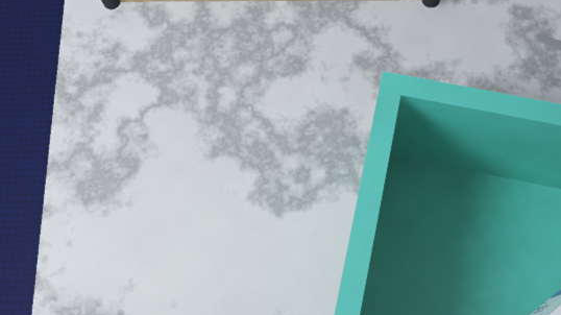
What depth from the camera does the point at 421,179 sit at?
0.527m

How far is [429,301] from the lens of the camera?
50.0 centimetres

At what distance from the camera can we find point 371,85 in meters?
0.556

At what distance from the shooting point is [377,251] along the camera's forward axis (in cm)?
51.3

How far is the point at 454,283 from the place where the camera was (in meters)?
0.503

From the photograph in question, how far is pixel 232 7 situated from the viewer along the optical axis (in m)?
0.584

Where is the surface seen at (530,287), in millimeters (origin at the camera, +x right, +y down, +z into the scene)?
(178, 92, 499)

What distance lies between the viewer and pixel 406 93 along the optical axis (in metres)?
0.424

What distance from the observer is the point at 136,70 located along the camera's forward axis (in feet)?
1.876

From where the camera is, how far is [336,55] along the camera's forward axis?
566mm
